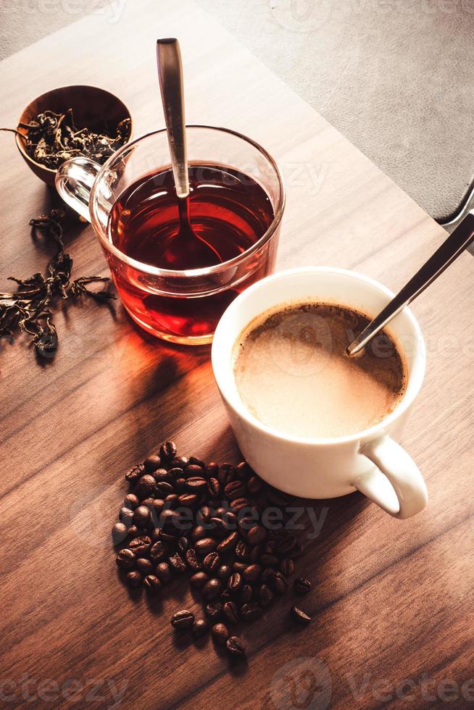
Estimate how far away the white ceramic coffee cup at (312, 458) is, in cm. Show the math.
Edge pixels: (318, 267), (318, 498)
Actual size ≈ 9.8 cm
Size in the image = 498 − 267 = 231 px
Focal length ≈ 1190 px
Distance from the camera = focal length × actual size ÷ size in the image = 1190 × 9.8 ÷ 231 = 50.5 cm
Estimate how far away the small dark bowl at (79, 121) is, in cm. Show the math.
Edge pixels: (20, 153), (123, 103)
Actual size ≈ 5.9 cm
Size in the image = √((123 − 20)² + (153 − 103)²) = 114 px
Distance from the camera = focal length × actual size ÷ size in the image = 1190 × 5.9 ÷ 114 = 61.6 cm
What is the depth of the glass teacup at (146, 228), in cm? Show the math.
Edge pixels: (56, 191), (284, 191)
Actual size ≈ 10.7 cm
Size in the image = 284 − 56 = 228 px
Distance from the camera = focal length × actual size ÷ size in the image = 1190 × 10.7 ÷ 228 = 55.8 cm
